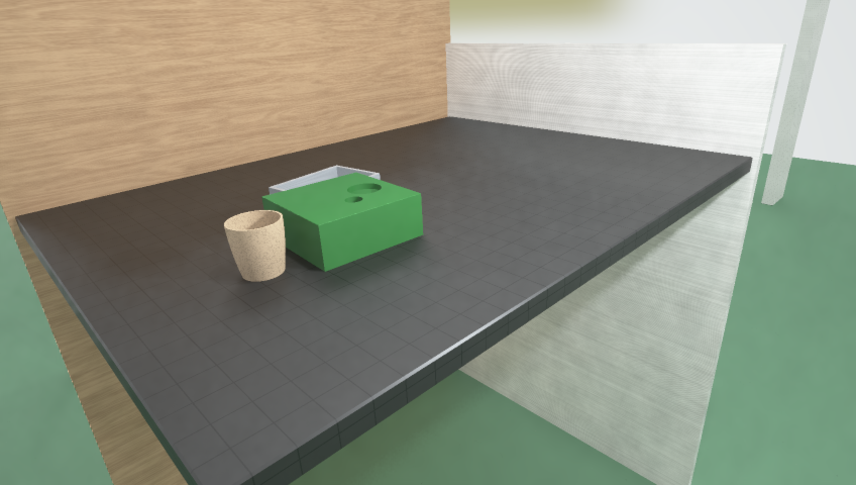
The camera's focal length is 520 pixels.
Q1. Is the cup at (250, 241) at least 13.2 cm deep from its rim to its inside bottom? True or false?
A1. false

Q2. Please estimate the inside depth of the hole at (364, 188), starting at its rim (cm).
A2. 0.8 cm

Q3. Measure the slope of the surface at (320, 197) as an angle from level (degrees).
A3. 0 degrees

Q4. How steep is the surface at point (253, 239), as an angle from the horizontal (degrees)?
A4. 87 degrees

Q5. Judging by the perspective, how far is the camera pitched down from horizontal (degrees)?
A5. 24 degrees

